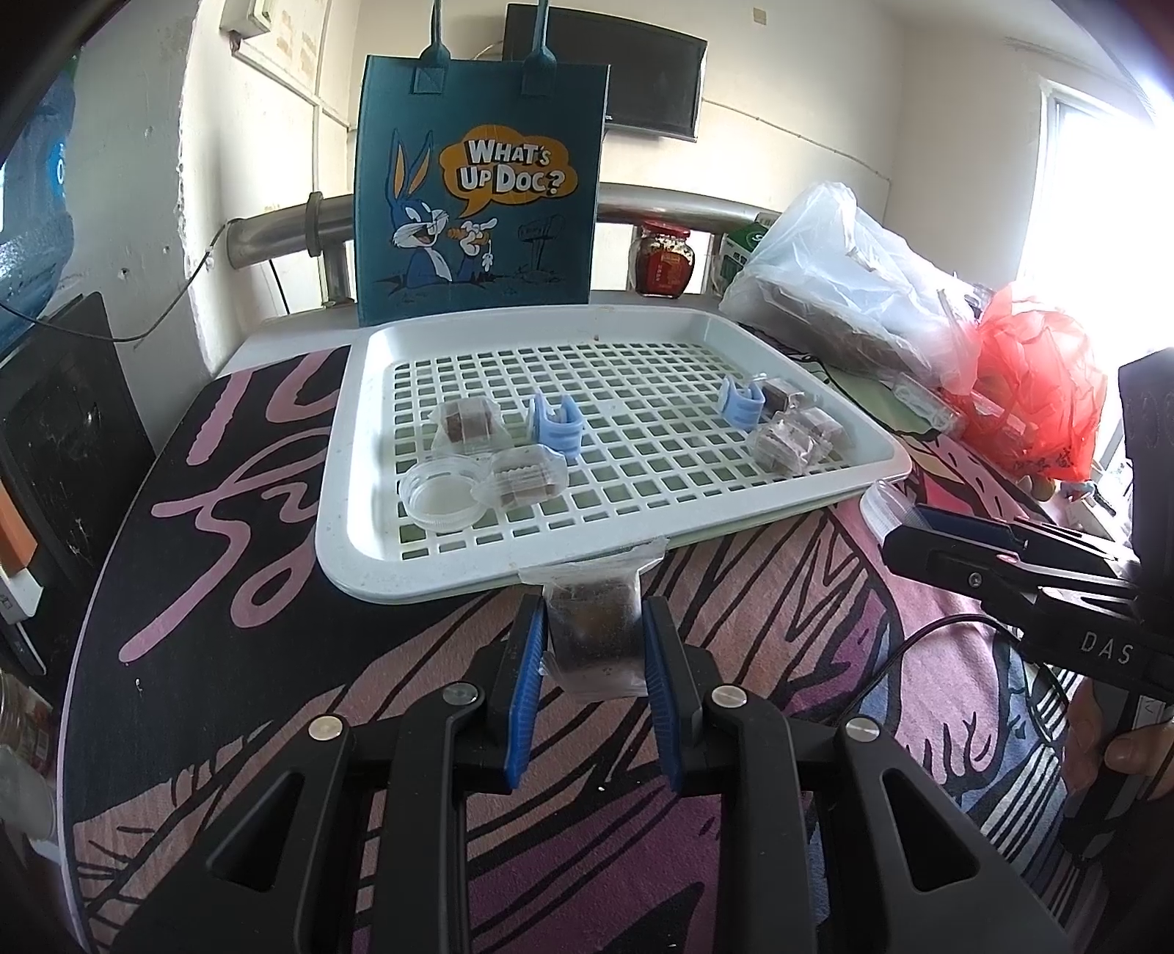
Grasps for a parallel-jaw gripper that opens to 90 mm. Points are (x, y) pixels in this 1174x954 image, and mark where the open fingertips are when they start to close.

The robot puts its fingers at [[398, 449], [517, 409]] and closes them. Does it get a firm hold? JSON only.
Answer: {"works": true}

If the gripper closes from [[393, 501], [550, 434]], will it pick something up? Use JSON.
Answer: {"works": false, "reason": "slips"}

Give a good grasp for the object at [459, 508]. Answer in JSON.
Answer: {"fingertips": [[425, 429], [546, 509]]}

